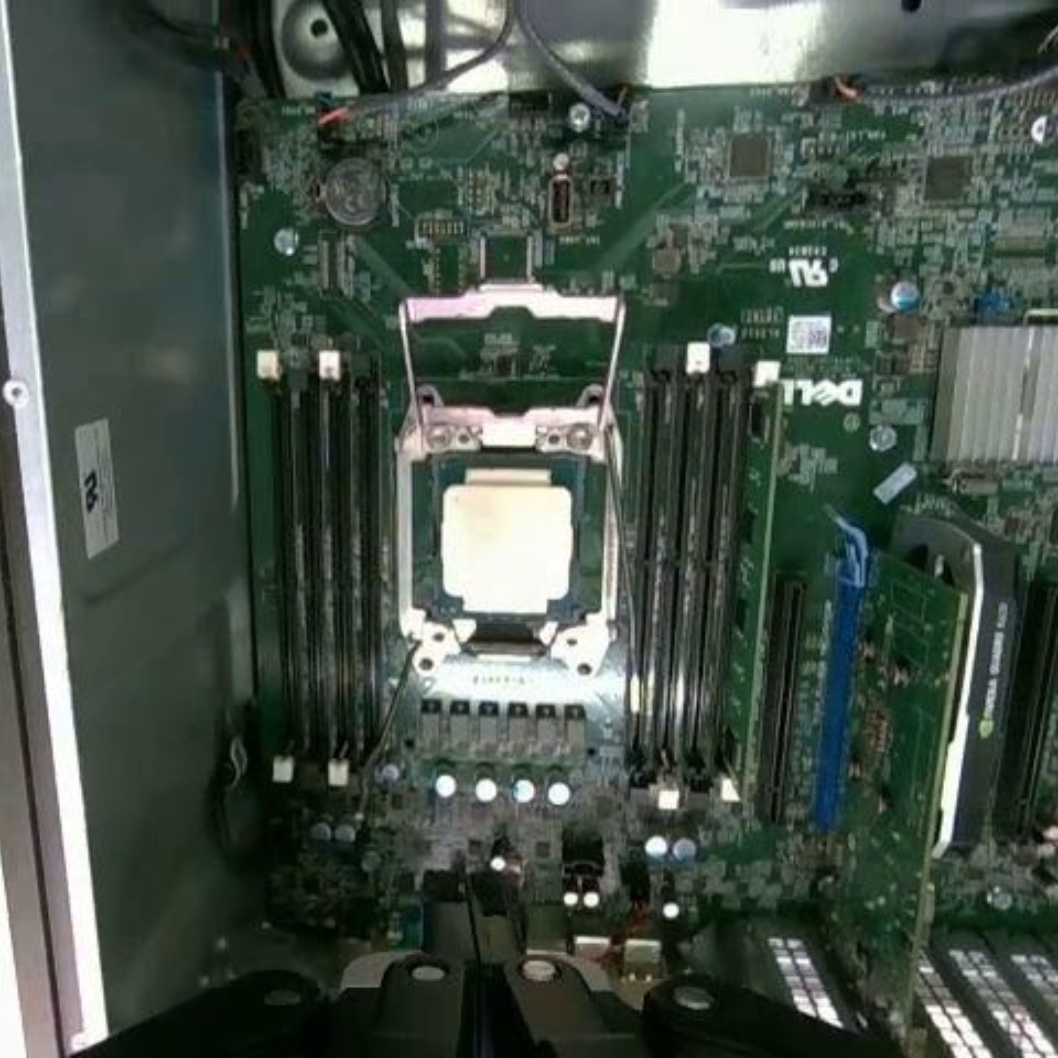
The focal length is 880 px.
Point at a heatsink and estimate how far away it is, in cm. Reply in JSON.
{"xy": [1019, 386], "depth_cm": 26.2}
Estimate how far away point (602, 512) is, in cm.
29.4
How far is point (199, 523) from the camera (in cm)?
27.0
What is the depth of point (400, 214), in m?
0.283
